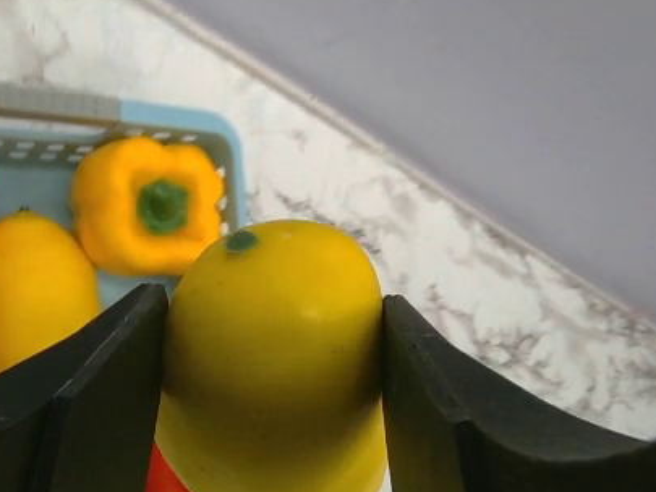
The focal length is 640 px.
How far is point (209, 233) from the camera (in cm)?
32.0
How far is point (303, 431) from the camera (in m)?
0.13
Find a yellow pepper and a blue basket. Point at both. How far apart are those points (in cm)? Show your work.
Yellow pepper: pixel (146, 195), depth ≈ 30.4 cm
Blue basket: pixel (26, 135), depth ≈ 30.4 cm
Gap in the image plane ≈ 6.5 cm
Depth gap = 30.4 − 30.4 = 0.0 cm
Distance = √(gap in the image plane² + depth gap²) = √(6.5² + 0.0²) = 6.5 cm
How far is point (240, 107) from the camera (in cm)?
43.8
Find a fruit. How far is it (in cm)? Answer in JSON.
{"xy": [271, 432], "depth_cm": 12.7}
